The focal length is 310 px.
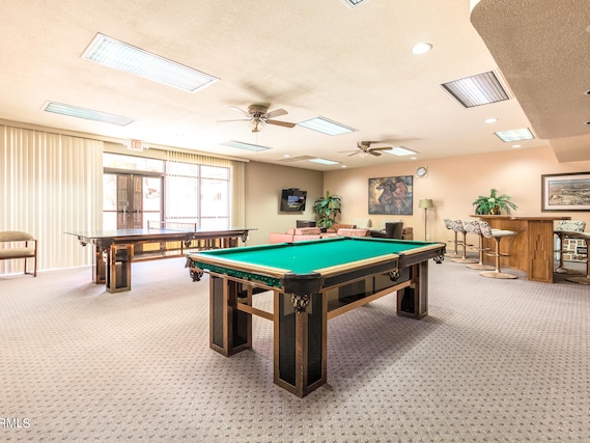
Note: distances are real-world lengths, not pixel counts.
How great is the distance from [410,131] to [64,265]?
293 inches

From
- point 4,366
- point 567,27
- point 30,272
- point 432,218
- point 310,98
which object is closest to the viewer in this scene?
point 567,27

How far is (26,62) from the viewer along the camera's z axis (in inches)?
126

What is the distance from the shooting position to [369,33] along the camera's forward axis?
271 cm

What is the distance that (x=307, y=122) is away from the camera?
5477mm

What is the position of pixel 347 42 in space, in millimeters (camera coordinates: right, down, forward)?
(486, -1660, 2836)

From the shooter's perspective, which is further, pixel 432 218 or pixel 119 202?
pixel 432 218

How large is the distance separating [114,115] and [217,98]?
209 cm

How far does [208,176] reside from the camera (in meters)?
8.86

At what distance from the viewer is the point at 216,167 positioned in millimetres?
8948

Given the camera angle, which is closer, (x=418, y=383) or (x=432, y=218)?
(x=418, y=383)

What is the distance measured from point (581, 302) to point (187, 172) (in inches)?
325

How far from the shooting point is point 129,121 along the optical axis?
5.40 meters

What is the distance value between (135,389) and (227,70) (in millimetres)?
3145

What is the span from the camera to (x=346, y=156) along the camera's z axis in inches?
343

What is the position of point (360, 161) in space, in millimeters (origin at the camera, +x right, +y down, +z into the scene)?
(2074, -1922, 9792)

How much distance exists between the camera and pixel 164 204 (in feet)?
25.9

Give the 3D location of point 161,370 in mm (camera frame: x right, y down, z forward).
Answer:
(-972, 1082, 2199)

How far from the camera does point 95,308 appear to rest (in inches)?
141

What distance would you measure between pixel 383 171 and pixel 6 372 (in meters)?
10.1

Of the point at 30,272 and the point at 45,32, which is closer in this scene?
the point at 45,32

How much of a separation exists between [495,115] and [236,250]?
485 centimetres

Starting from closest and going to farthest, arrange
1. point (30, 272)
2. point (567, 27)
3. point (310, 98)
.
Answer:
point (567, 27) < point (310, 98) < point (30, 272)
